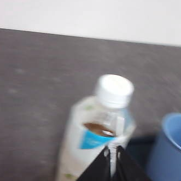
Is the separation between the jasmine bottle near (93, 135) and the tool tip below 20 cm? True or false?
True
